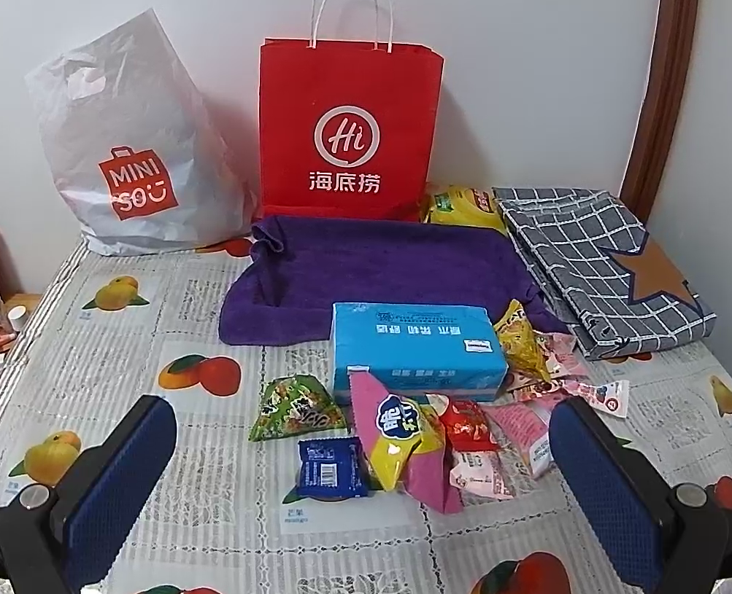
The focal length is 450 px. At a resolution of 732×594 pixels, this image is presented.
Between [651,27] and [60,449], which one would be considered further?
[651,27]

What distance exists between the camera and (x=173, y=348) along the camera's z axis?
43.8 cm

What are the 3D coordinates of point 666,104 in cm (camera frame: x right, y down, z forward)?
(56.5, -35.1, 64.3)

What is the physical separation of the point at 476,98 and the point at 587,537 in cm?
63.3

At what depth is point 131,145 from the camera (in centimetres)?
46.1

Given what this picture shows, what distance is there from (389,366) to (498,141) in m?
0.51

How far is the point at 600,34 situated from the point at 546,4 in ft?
0.40

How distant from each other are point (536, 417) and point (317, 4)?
594mm

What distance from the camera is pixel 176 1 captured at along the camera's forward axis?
1.650 feet

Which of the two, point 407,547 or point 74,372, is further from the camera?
point 74,372

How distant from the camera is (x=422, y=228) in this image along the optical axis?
2.067 ft

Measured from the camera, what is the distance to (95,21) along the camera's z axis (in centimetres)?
48.9

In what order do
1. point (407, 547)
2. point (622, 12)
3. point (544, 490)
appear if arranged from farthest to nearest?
point (622, 12) → point (544, 490) → point (407, 547)

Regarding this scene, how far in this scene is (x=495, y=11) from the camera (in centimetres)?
57.4

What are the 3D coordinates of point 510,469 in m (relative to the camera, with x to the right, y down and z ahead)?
(0.126, 0.152, 0.359)

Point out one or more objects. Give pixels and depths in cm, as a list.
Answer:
- fruit-print tablecloth (371, 590): 26.8 cm
- red paper bag (349, 131): 55.1 cm
- purple towel (371, 270): 58.4 cm
- white plastic bag (131, 160): 48.0 cm
- blue tissue box (415, 353): 38.9 cm

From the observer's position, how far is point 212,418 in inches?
14.85

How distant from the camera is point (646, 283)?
57.5 cm
